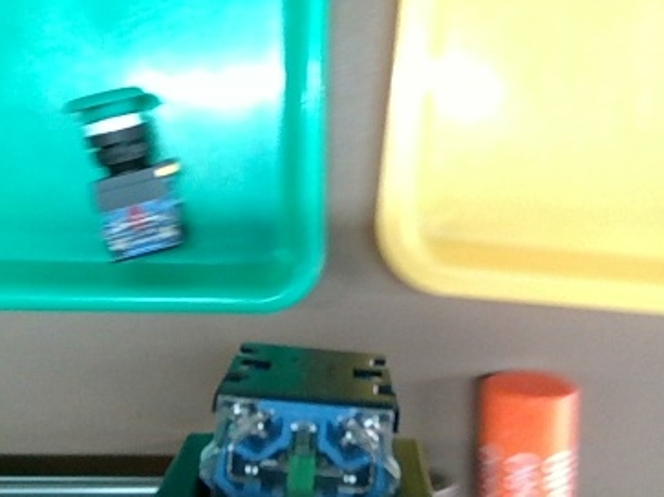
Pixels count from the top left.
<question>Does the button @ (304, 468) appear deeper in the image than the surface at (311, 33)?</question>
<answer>No</answer>
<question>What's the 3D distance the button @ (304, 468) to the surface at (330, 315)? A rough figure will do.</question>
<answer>Looks like 0.25 m.</answer>
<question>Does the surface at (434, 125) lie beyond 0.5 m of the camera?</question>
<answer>No</answer>
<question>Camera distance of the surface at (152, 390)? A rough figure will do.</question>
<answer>Around 0.37 m.</answer>
